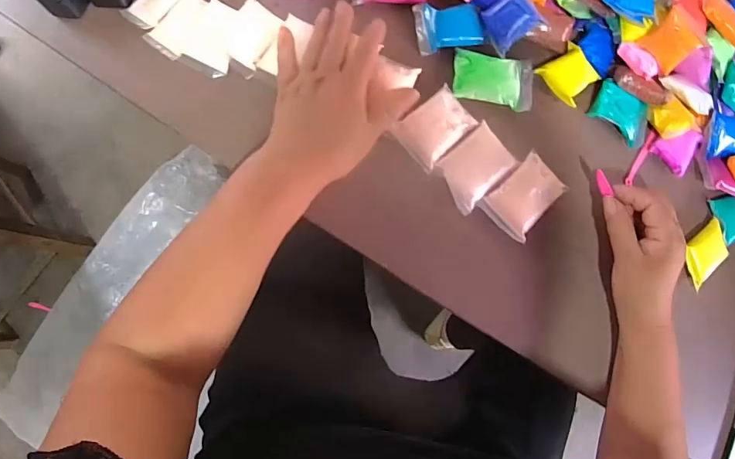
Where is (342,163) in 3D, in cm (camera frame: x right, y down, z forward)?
(-2.0, -5.2, 37.7)

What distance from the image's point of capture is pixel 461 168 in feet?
1.341

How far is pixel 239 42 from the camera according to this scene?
424mm

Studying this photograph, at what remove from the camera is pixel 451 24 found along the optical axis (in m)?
0.426

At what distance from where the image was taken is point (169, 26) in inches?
16.97

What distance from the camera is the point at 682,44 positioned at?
0.370 meters

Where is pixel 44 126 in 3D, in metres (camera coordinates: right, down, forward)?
(-0.909, -0.278, 1.096)

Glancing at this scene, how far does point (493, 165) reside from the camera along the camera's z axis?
410mm

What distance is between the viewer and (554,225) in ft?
1.343

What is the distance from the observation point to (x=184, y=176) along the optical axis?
92.2 cm

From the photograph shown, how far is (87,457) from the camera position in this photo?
7.84 inches
